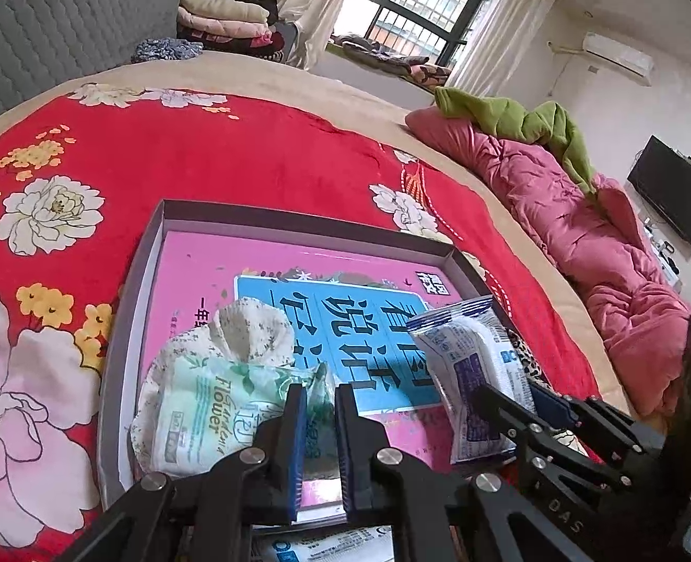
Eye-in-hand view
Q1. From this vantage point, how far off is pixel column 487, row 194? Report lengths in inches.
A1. 33.0 inches or so.

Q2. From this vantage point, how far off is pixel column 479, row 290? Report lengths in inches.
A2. 12.4 inches or so.

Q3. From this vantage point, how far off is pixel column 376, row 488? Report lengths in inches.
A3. 2.6 inches or so.

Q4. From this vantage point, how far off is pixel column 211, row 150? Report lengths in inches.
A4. 13.5 inches or so.

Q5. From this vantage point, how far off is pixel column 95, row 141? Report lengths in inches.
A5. 10.5 inches or so.

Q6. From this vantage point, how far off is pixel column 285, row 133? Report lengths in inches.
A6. 18.0 inches or so.

